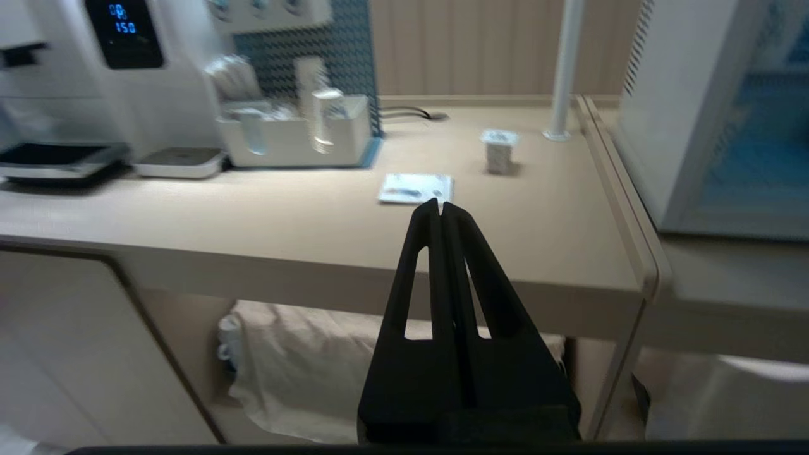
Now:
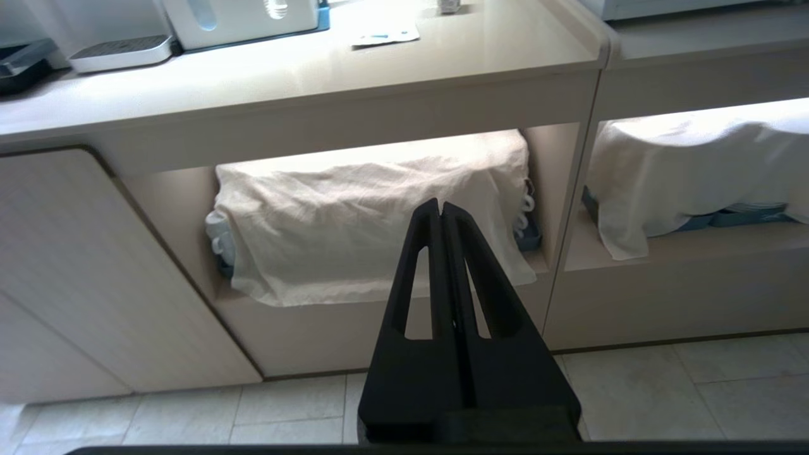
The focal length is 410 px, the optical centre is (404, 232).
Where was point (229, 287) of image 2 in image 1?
[226, 394]
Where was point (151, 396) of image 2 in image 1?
out of view
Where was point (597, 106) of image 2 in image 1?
[639, 333]
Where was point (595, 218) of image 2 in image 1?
[644, 415]
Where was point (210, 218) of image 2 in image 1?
[223, 323]
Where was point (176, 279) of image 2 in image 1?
[173, 381]
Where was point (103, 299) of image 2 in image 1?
[109, 379]
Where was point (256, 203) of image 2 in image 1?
[271, 317]
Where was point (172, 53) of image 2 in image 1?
[220, 168]
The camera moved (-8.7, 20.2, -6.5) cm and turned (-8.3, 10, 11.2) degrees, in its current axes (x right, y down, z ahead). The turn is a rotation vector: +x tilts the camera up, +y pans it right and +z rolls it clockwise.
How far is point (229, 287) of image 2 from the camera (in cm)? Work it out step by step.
In image 1: (226, 394)
Lens distortion: small
With the camera's turn undone = (226, 394) rotated by (8.3, -10, -11.2) degrees = (178, 379)
Parallax in y = 379 − 287 = 92 px
Pixels from centre = 379 − 232 = 147 px
Depth = (focal length × move down − pixels from centre × move ahead) / parallax = (410 × 20.2 − 147 × (-6.5)) / 92 = (8282 − (-955.5)) / 92 = 9237.5 / 92 = 100.4 cm
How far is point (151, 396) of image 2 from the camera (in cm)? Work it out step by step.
In image 1: out of view, so can't triangulate
Estimated depth ≈ 127.9 cm
